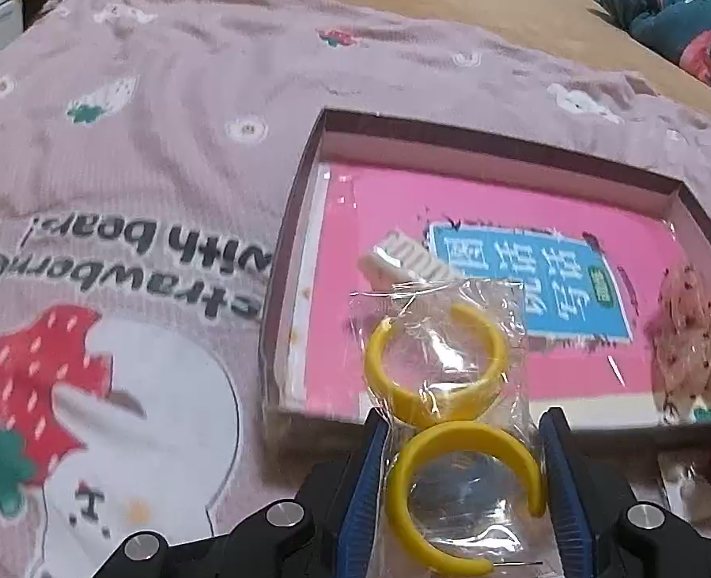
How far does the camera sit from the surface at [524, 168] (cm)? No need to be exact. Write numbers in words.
thirty-four centimetres
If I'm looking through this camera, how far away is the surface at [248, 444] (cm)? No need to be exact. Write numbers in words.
twenty centimetres
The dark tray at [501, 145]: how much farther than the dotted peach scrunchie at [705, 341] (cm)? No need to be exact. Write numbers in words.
eleven centimetres
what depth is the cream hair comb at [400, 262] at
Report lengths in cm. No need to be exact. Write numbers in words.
twenty-two centimetres
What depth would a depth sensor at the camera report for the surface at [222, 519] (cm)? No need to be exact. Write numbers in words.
seventeen centimetres
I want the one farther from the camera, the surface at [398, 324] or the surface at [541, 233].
the surface at [541, 233]
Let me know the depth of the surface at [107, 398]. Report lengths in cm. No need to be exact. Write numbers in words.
twenty centimetres
